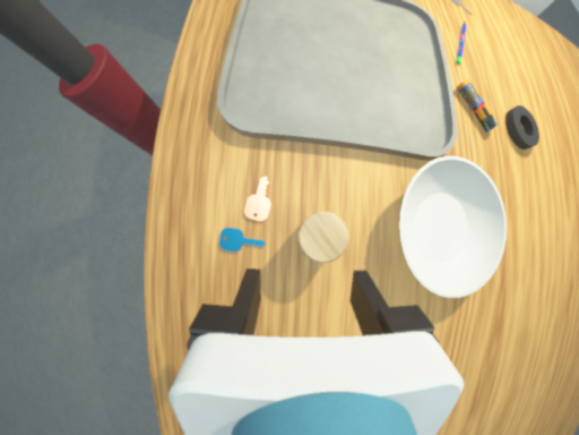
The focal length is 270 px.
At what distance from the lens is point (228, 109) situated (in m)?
0.263

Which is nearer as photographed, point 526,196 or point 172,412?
point 172,412

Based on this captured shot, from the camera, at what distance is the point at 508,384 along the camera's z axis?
250 mm

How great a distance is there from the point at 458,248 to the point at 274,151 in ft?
0.747

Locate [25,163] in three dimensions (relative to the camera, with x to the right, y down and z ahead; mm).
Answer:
(-1684, -343, 1099)

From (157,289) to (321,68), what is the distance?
29.9 cm

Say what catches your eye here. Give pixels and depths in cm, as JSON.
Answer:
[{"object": "key", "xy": [258, 203], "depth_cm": 25.6}, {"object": "bowl", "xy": [452, 227], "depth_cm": 26.0}, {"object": "tray", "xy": [340, 76], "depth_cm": 27.0}, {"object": "cylinder", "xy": [322, 237], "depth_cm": 21.2}, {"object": "pencil", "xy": [461, 43], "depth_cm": 27.8}, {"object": "battery", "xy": [477, 105], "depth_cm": 25.9}]

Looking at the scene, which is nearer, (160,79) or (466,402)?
(466,402)

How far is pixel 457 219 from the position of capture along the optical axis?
26.0 cm

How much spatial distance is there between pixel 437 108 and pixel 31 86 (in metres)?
2.385

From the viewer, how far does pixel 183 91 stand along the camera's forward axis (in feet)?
0.877

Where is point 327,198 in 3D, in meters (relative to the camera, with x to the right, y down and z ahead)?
(0.037, -0.018, 0.262)

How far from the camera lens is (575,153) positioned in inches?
11.11

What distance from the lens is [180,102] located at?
266 millimetres

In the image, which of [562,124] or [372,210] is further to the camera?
[562,124]

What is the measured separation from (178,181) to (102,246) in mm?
1158

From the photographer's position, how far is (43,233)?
3.523 feet

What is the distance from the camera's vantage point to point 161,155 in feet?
0.856
